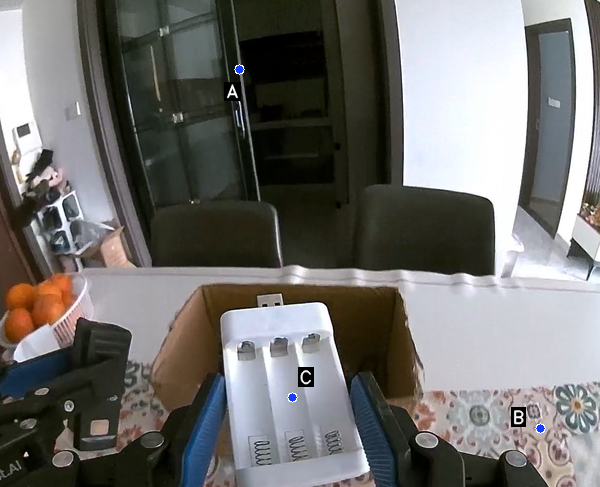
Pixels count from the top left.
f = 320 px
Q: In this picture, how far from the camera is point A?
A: ~1.33m
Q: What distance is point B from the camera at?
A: ~0.28m
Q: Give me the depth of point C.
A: ~0.11m
